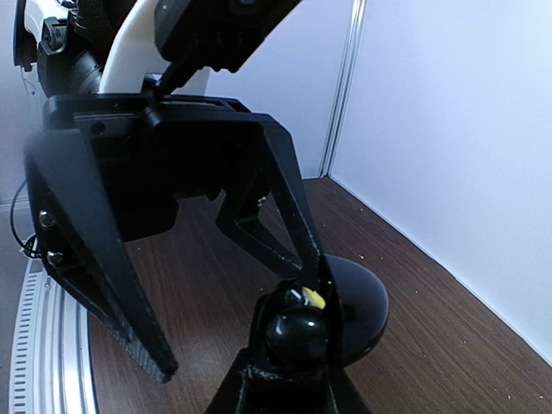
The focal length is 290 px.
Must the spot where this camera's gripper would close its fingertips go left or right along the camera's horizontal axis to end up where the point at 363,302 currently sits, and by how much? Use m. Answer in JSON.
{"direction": "right", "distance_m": 0.021}

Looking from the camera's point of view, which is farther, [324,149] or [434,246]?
[324,149]

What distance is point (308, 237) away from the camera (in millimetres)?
118

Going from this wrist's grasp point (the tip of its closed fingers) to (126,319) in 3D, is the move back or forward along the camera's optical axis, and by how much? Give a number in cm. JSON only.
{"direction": "back", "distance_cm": 2.8}

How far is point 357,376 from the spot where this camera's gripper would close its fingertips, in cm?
33.6

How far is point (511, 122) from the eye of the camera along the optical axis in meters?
0.45

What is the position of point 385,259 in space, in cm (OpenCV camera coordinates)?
(22.9, 11.8, 60.4)

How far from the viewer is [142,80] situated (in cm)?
10.5

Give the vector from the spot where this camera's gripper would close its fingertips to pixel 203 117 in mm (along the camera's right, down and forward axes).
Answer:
(-33, -90, 21)

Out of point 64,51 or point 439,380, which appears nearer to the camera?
point 64,51

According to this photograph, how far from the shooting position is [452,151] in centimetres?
58.1

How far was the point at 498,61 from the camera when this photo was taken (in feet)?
1.44

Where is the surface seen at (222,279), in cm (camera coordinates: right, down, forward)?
(-9.8, 12.7, 48.2)

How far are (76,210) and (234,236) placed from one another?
9.3cm

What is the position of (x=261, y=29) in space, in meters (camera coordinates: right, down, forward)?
(-0.006, -0.059, 0.086)

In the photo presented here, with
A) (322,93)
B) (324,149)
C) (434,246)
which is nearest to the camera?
(434,246)

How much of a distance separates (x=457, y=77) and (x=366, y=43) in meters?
0.32

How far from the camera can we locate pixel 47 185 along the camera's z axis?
62 millimetres

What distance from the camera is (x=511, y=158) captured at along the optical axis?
457 millimetres

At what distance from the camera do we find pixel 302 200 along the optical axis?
12.4cm

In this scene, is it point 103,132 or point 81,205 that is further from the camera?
point 103,132

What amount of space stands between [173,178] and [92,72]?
87mm

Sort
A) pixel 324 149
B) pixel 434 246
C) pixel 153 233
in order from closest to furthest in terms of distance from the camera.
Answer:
1. pixel 153 233
2. pixel 434 246
3. pixel 324 149

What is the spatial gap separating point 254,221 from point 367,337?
0.335 ft

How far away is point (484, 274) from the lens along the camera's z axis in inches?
20.77

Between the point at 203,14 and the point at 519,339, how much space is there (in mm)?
699

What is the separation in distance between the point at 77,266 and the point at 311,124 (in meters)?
0.85
